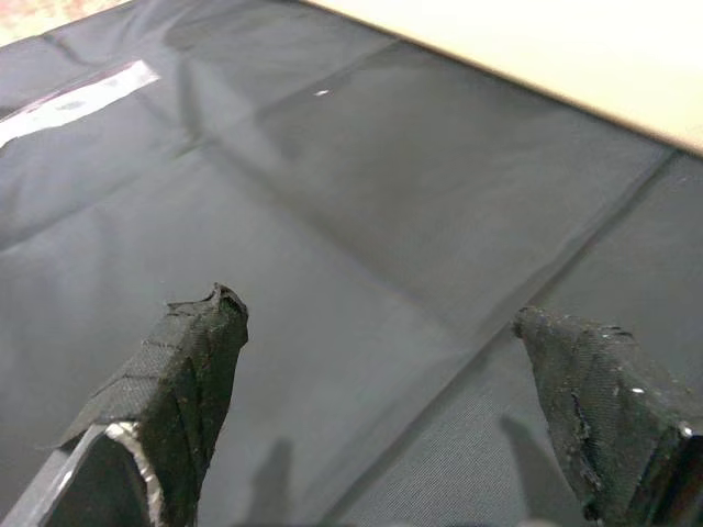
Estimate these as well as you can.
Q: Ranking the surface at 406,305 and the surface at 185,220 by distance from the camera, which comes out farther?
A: surface at 185,220
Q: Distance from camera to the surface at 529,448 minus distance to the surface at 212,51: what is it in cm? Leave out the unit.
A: -20.5
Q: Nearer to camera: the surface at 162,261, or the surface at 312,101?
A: surface at 162,261
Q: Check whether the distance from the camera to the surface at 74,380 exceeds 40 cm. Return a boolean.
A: false
